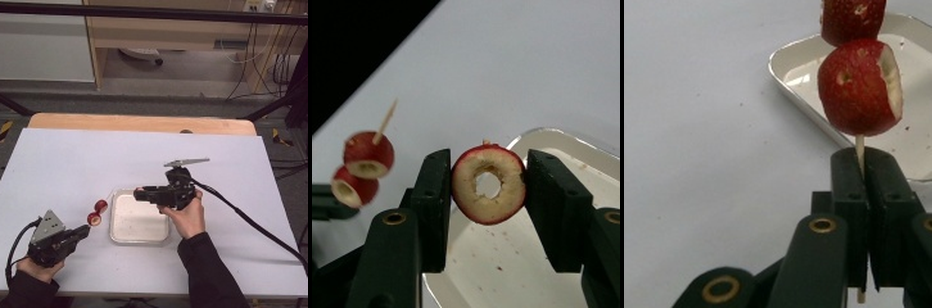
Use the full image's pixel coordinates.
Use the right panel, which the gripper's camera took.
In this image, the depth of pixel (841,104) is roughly 3.2 inches.
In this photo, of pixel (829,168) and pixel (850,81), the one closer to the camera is pixel (850,81).
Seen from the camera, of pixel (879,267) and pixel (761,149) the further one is pixel (761,149).
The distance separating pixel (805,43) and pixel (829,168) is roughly 4.4 inches.
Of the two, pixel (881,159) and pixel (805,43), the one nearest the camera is pixel (881,159).
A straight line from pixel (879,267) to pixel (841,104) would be 1.6 inches long.
